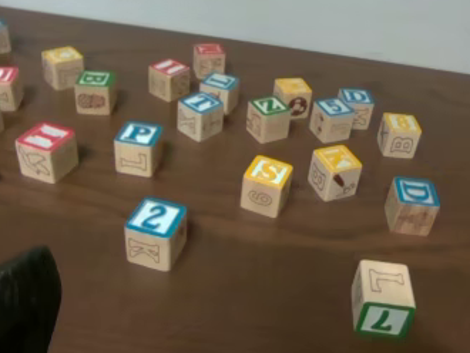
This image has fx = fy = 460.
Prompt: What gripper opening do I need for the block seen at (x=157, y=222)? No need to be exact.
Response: 0.04 m

